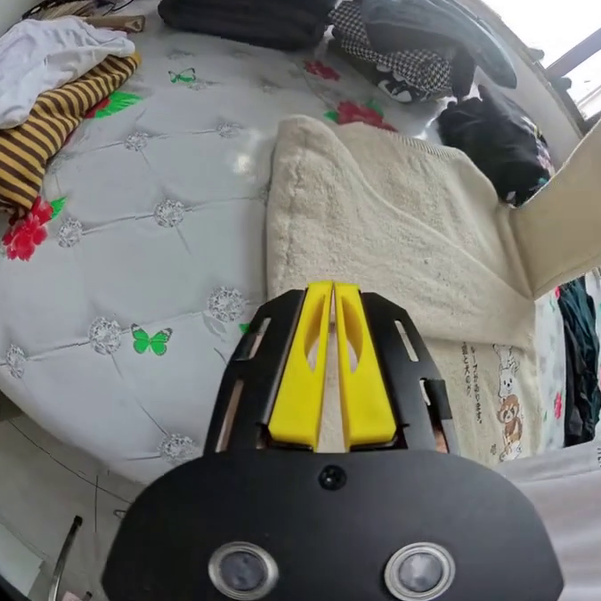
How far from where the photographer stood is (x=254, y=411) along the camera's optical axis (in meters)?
0.07

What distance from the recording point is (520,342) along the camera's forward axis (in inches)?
14.12

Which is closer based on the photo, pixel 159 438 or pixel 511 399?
pixel 159 438

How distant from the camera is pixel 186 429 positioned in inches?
8.21

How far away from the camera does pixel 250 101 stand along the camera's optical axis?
1.052 ft

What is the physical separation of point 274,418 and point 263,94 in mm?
459

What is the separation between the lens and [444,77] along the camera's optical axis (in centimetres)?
33.3

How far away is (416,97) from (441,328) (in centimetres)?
54.8

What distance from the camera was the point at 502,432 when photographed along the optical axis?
1.008 ft

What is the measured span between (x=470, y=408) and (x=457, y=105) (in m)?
0.75

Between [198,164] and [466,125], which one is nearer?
[198,164]

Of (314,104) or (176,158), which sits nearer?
(176,158)

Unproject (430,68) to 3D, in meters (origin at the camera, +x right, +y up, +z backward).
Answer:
(0.251, 0.486, -0.331)

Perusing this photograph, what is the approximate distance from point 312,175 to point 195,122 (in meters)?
0.20

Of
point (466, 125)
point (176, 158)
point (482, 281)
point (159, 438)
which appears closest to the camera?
point (159, 438)

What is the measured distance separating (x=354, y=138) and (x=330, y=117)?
90 millimetres

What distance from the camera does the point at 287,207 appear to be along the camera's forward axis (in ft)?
0.84

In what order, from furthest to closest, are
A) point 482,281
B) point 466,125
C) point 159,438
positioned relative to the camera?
point 466,125, point 482,281, point 159,438

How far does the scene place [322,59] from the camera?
0.42 m

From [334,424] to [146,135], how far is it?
422 millimetres

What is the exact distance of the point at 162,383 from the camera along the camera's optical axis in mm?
213

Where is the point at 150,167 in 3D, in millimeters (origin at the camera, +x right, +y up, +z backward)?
(-188, 154, -253)

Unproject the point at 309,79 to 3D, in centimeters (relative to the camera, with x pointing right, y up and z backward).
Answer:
(0.0, 43.1, -37.7)
